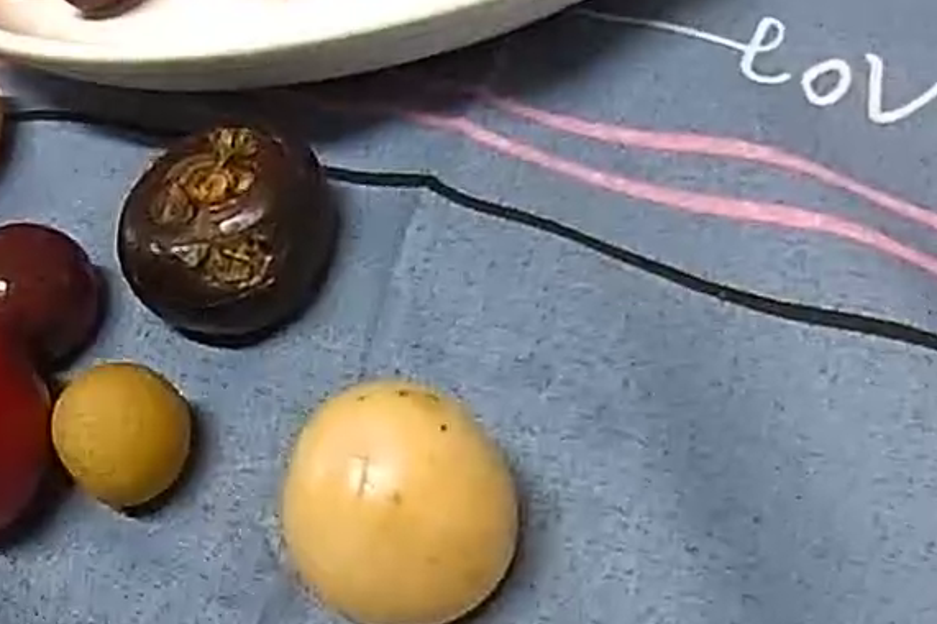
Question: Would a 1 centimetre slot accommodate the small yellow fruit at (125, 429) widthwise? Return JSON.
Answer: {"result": false}

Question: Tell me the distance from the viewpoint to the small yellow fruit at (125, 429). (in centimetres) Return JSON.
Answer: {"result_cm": 17.4}

